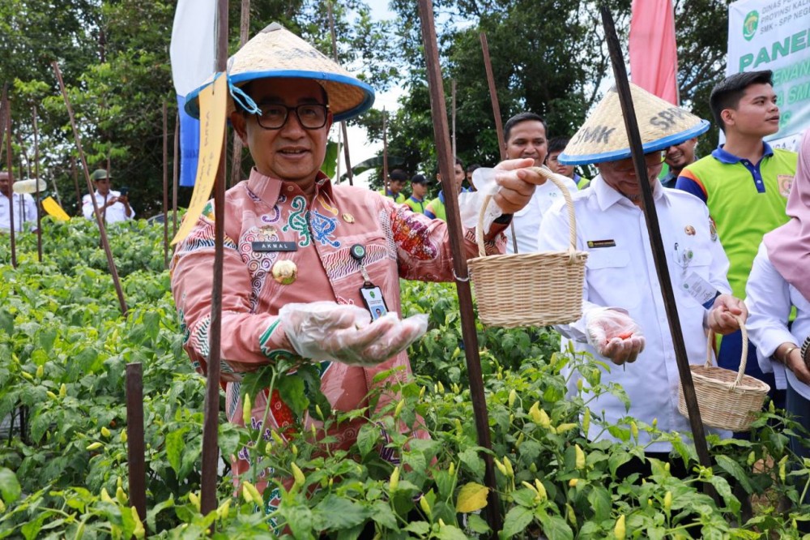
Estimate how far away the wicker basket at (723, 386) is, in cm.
225.4
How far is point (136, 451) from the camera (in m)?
1.253
